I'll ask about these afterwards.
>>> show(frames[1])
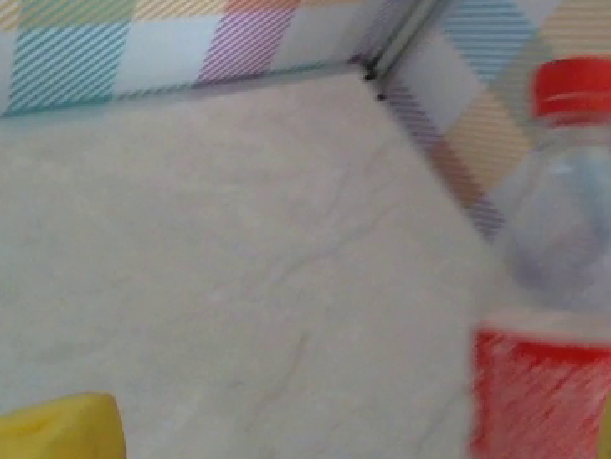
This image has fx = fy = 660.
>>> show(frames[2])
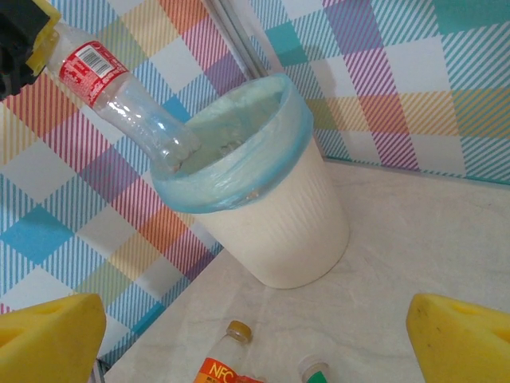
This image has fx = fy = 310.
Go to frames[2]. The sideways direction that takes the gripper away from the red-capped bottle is right.
